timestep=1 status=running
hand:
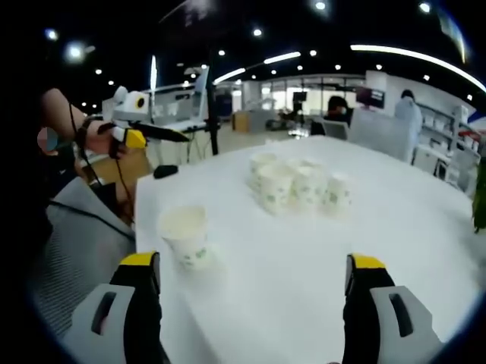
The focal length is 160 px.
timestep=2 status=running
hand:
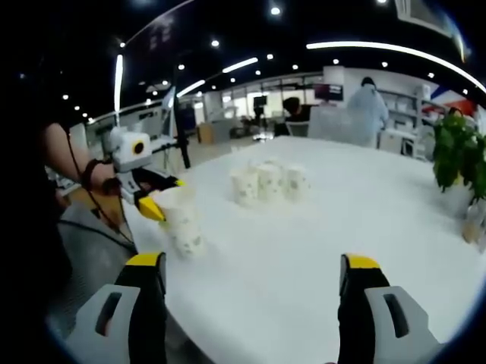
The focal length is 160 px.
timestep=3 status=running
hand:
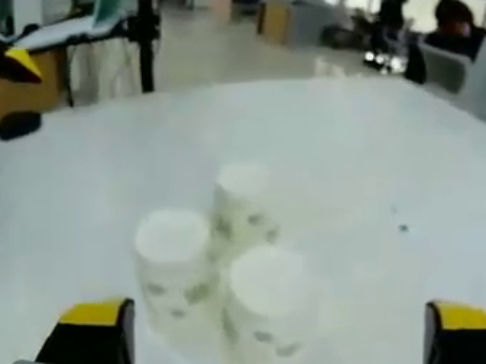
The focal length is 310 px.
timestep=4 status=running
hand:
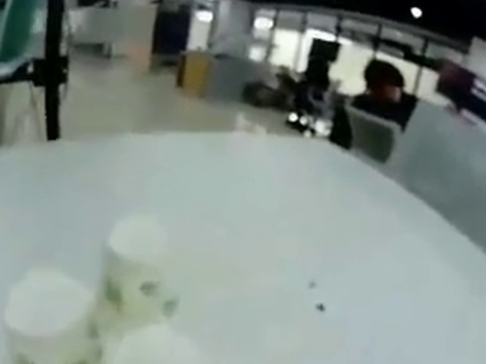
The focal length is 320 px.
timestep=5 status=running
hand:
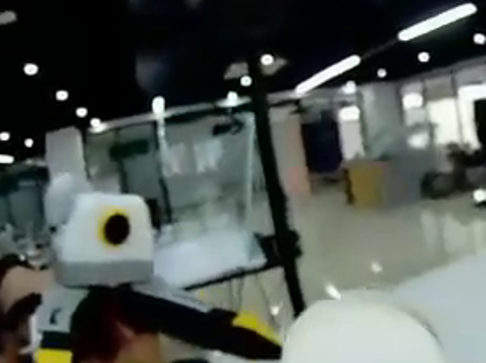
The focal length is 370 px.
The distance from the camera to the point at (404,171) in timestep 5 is 5045 millimeters.
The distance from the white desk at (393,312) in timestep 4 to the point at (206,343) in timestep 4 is 234 millimeters.
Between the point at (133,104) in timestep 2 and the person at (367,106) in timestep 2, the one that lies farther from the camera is the point at (133,104) in timestep 2.
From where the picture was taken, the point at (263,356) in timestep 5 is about 236 millimeters away.
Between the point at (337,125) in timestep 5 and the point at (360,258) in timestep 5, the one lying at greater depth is the point at (337,125) in timestep 5.
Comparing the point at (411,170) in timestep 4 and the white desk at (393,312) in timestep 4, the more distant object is the point at (411,170) in timestep 4.
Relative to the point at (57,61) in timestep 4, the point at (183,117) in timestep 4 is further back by 3441 millimeters.
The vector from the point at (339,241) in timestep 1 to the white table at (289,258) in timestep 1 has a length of 99 millimeters.
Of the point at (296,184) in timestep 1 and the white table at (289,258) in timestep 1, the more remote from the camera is the point at (296,184) in timestep 1.
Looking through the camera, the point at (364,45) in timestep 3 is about 4662 millimeters away.
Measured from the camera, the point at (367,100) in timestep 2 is 1470 millimeters away.
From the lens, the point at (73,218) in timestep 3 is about 305 millimeters away.
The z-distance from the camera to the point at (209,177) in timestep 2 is 608 millimeters.
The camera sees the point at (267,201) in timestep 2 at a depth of 407 millimeters.
